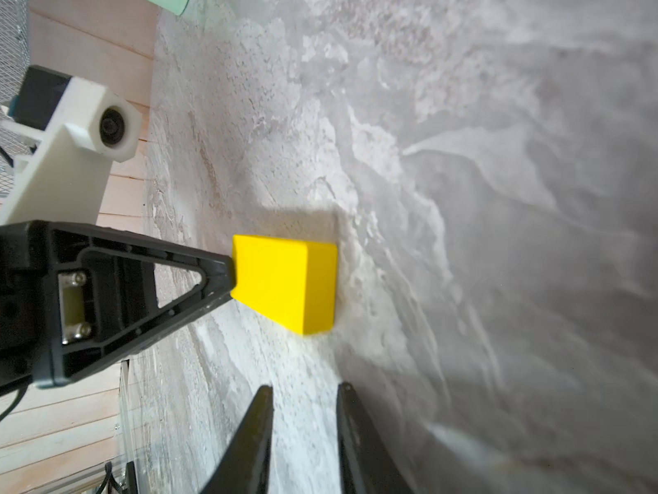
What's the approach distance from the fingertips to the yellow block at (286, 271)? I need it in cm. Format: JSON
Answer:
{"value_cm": 2}
